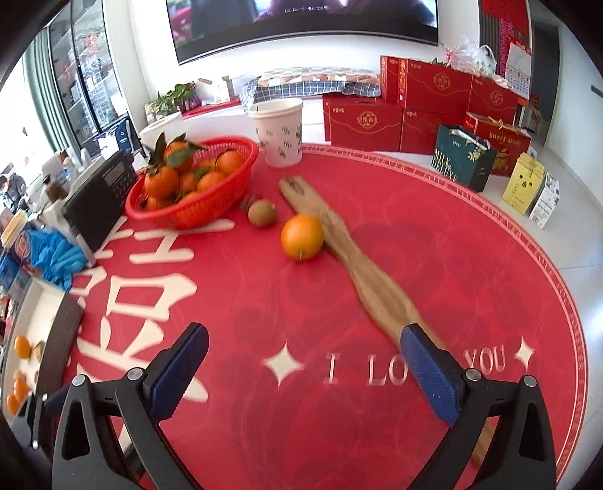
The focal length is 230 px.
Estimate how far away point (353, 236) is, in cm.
20.6
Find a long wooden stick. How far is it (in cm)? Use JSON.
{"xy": [384, 300], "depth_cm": 15.4}
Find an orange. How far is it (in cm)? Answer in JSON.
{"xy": [302, 235], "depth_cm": 17.3}
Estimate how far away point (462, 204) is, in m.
0.225
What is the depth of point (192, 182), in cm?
23.7
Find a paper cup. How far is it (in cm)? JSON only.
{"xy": [277, 120], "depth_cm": 24.2}
